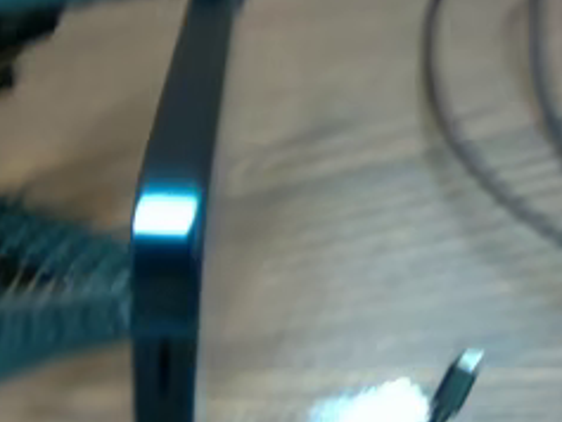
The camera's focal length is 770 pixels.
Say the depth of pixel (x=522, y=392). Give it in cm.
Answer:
Roughly 32.8 cm
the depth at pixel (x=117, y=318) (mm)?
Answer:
Roughly 173 mm
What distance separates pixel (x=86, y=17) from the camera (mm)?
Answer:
Roughly 414 mm
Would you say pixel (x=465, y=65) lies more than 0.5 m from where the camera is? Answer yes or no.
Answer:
No
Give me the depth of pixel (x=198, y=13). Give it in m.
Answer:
Roughly 0.123 m
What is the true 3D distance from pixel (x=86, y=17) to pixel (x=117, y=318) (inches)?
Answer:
Roughly 11.0 in
